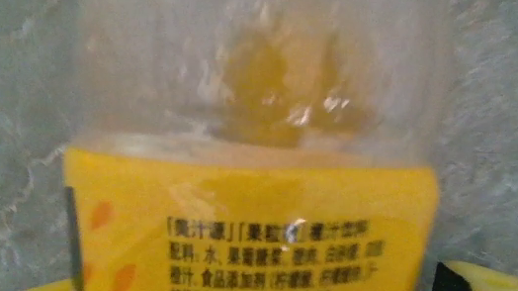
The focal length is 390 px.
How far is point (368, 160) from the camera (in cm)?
10.1
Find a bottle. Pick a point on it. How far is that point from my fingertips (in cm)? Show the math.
Where the fingertips would meet: pixel (273, 281), depth ≈ 9.4 cm
Bottle: pixel (264, 66), depth ≈ 10.3 cm
Forward = object depth − fingertip depth = 10.3 − 9.4 = 0.9 cm
Right of the fingertips ≈ -0.2 cm
Down from the fingertips ≈ -5.3 cm
Total distance = √(forward² + right² + down²) = √(0.9² + (-0.2)² + (-5.3)²) = 5.4 cm
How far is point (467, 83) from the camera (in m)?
0.10
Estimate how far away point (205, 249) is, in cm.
5.4
